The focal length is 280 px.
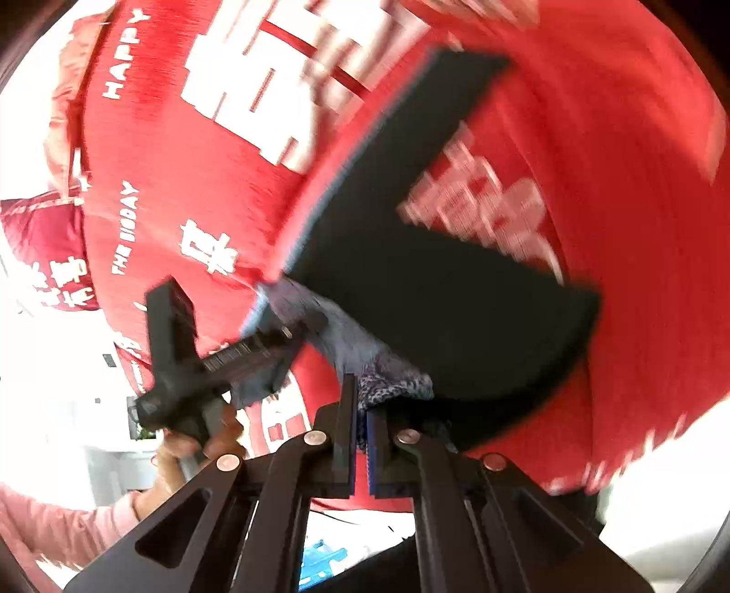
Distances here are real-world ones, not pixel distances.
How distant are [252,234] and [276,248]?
59 mm

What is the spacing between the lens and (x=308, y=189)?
17.92 inches

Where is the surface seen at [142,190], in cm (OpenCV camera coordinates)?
(-46.0, -25.0, 42.3)

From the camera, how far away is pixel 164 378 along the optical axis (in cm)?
13.1

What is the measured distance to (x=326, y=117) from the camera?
1.189 ft

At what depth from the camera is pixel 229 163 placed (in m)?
0.399

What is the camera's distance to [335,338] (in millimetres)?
202

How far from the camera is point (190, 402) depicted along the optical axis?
0.137 m

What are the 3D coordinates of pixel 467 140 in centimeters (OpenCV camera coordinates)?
(10.1, -16.1, 22.1)

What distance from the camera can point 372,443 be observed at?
82 mm

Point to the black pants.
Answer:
(411, 274)

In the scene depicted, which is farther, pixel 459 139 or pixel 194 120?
pixel 194 120

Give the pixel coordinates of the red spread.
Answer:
[616, 228]

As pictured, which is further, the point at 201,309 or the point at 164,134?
the point at 201,309

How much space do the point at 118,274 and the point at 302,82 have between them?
28.01 inches

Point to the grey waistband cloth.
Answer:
(393,383)

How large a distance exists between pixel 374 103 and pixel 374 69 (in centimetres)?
6.1

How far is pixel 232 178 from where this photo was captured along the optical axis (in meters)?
0.422

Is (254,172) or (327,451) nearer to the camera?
(327,451)

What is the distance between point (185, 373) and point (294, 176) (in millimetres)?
391
